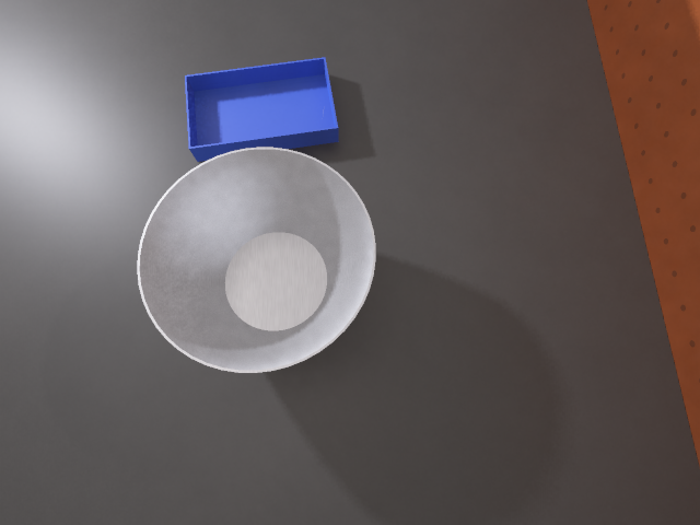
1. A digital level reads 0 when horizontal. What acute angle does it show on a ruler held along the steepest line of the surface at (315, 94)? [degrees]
0
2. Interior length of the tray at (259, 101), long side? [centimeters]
12.0
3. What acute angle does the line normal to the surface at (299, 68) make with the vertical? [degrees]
89
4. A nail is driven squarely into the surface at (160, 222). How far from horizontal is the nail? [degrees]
13
